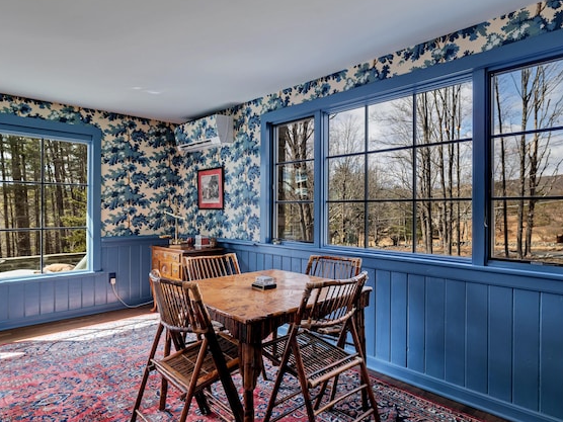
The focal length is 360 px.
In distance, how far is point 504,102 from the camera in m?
2.27

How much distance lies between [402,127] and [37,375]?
341cm

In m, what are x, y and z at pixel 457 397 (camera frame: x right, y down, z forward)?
(1.17, 1.24, 2.34)

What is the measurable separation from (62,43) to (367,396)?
10.6ft

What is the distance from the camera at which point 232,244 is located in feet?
14.2

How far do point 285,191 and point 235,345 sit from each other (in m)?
2.01

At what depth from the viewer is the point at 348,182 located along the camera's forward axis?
10.5 feet

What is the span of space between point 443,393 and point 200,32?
9.70ft

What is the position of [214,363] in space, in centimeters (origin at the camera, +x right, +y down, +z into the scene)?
(-35, 80, 188)

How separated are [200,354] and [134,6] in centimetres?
199

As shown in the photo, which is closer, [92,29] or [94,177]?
[92,29]

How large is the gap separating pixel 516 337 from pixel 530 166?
1047 millimetres

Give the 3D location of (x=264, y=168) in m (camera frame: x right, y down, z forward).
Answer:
(-0.18, -0.46, 3.88)

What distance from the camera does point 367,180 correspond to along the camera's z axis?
9.98ft

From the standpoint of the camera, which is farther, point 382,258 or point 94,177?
point 94,177

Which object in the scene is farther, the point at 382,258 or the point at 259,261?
the point at 259,261

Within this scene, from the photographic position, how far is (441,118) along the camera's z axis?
259 centimetres

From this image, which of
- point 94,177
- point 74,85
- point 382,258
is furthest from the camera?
point 94,177

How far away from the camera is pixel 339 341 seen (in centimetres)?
222

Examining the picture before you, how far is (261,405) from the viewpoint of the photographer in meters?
2.31

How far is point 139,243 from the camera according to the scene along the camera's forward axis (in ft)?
15.7

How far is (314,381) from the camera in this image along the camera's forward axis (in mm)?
1757

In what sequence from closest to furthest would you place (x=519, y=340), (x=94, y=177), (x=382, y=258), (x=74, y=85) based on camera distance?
1. (x=519, y=340)
2. (x=382, y=258)
3. (x=74, y=85)
4. (x=94, y=177)
